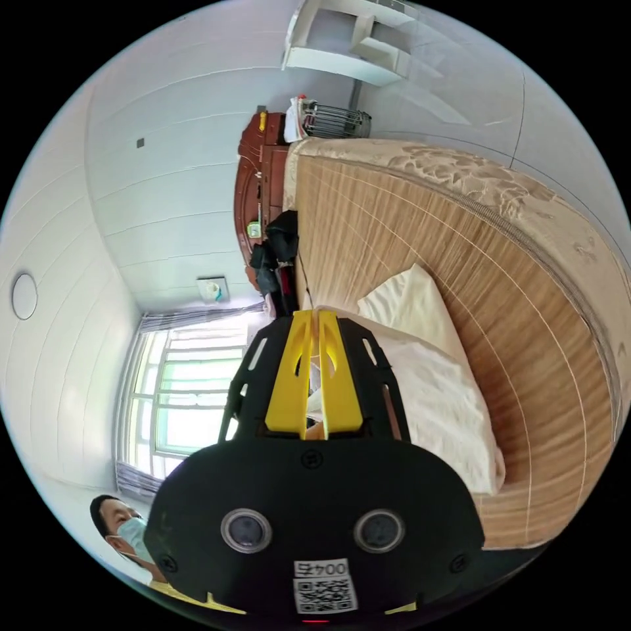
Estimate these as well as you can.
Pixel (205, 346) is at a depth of 278 centimeters.
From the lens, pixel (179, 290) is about 260 centimeters away.
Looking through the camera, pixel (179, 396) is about 215 centimeters away.
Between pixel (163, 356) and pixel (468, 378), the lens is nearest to pixel (468, 378).
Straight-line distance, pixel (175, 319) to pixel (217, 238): 178 centimeters.
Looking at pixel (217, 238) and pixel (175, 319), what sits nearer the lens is pixel (217, 238).
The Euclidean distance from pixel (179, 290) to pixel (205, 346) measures 107 centimeters.
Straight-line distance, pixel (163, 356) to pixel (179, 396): 83 centimeters.
